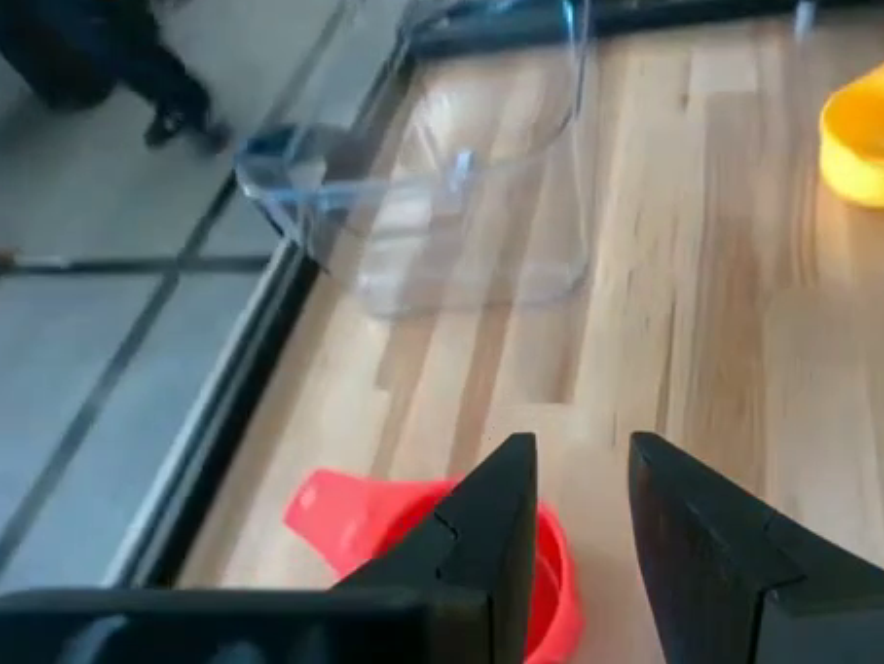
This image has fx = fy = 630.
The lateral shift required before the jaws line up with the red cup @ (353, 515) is 8.3 centimetres to the left.
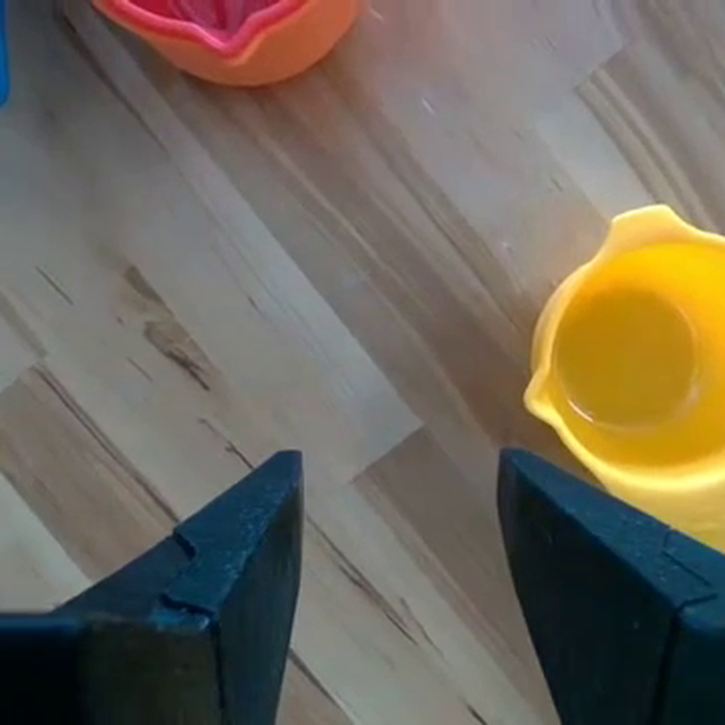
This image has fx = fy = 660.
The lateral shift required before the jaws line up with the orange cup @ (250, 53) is 3.5 centimetres to the left.
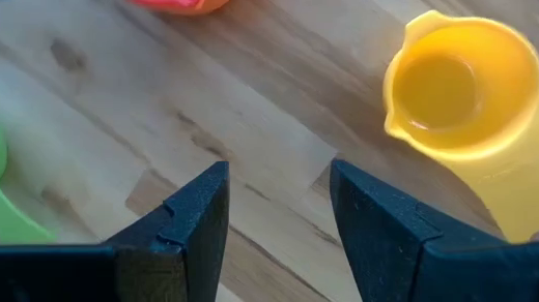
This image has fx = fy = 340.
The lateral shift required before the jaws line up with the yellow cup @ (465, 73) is 11.6 centimetres to the right.
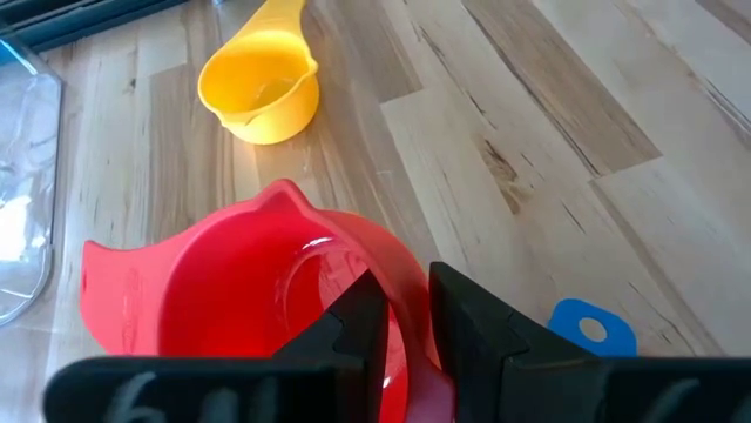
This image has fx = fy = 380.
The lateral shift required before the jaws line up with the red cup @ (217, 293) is 6.6 centimetres to the left.
